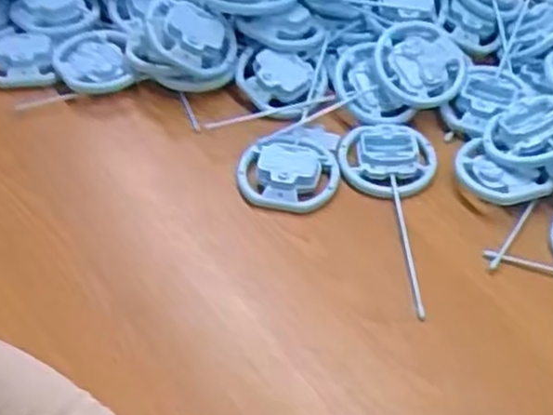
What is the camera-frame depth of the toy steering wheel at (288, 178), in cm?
82.0
